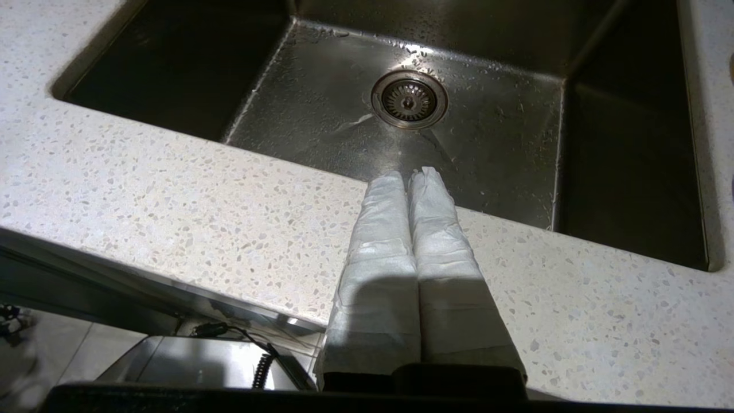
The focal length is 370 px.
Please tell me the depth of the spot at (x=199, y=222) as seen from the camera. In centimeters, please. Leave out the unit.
23.0
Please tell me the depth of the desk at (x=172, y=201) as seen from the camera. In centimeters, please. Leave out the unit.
23.6
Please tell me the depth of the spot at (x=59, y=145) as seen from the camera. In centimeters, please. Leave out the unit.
25.1
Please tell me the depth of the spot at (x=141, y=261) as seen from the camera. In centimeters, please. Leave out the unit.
21.7
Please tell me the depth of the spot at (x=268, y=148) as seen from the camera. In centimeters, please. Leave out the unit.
52.3
